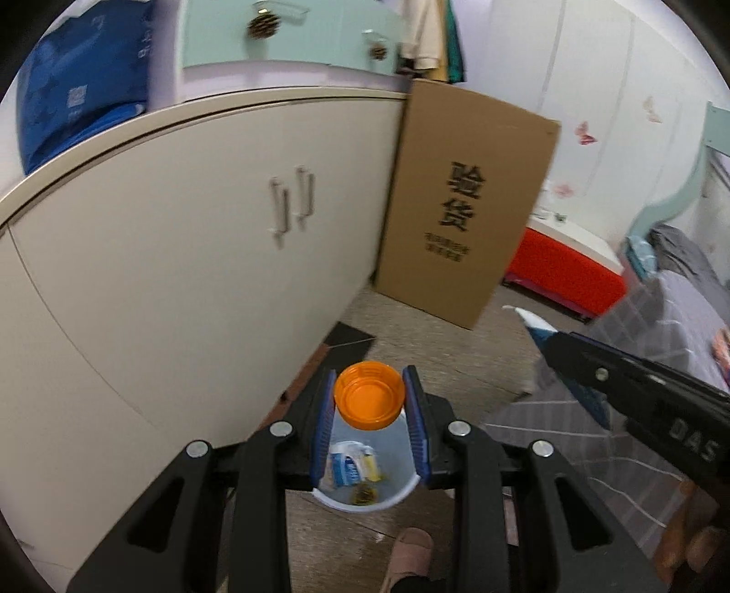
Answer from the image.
Query: nearer the camera? the orange cap at (368, 396) or the surface at (274, 373)
Tell me briefly.
Result: The orange cap at (368, 396), it seems.
Query: nearer the camera? the surface at (503, 345) or the surface at (375, 462)
Tell me briefly.
Result: The surface at (375, 462), it seems.
Query: nearer the camera? the surface at (332, 536) or the surface at (311, 428)
Tell me briefly.
Result: The surface at (311, 428), it seems.
